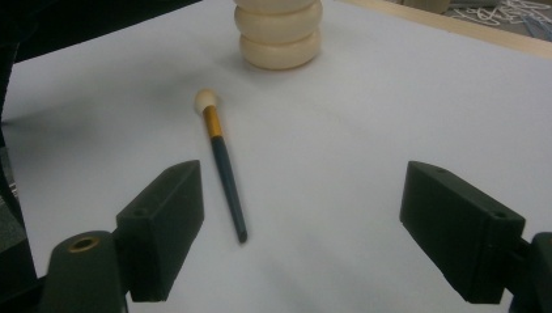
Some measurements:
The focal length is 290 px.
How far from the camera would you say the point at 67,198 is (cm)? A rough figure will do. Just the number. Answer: 23
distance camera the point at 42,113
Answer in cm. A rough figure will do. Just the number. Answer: 32
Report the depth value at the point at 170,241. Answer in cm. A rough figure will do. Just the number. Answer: 7
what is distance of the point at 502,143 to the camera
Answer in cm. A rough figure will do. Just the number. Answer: 24
